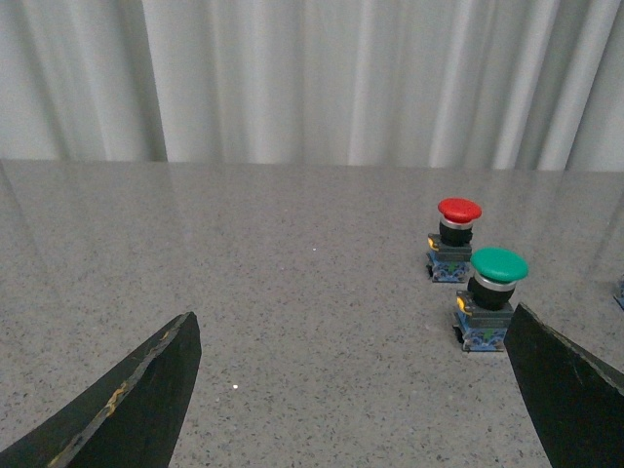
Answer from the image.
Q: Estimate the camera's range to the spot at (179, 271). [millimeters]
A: 385 millimeters
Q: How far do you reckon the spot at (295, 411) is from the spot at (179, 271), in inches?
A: 7.8 inches
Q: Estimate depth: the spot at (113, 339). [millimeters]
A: 301 millimeters
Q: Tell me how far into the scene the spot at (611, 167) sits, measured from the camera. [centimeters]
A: 66.6 centimeters
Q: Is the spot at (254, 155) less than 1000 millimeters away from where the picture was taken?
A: yes
